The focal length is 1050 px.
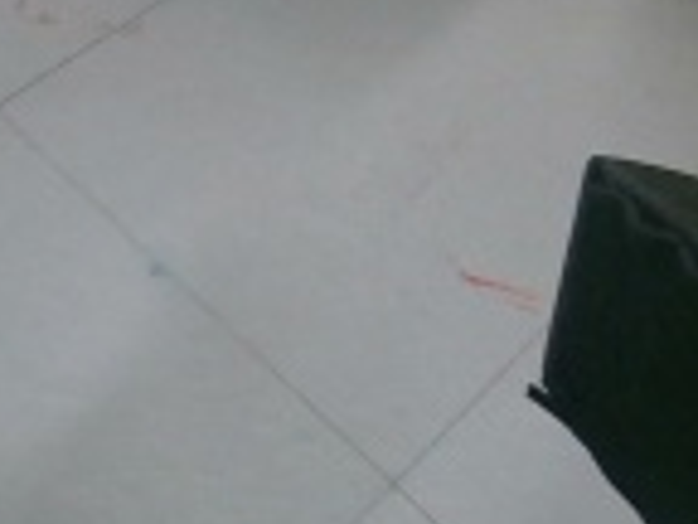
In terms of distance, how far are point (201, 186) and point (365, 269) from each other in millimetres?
31

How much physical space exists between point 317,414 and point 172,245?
0.120 feet

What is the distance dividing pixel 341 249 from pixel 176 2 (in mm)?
60

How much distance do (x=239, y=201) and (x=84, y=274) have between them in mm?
31

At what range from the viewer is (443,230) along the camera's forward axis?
0.189 m

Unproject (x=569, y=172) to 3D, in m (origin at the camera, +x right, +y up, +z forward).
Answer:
(0.038, 0.016, 0.204)

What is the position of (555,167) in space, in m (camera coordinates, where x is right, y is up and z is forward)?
(0.035, 0.017, 0.204)

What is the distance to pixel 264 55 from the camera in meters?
0.200

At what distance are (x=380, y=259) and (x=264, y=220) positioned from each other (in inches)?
0.80

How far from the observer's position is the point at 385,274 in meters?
0.180

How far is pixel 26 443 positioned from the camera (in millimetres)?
145

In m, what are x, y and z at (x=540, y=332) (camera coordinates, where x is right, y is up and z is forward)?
(0.030, -0.012, 0.182)

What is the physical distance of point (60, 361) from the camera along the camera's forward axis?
154 mm

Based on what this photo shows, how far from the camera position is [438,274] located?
18.3 cm

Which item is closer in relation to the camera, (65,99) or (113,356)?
(113,356)

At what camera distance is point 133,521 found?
0.144 meters

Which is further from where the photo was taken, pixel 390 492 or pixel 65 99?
pixel 65 99

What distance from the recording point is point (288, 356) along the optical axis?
166 millimetres

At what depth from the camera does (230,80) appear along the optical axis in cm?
19.4

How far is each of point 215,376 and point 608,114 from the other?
0.319 feet
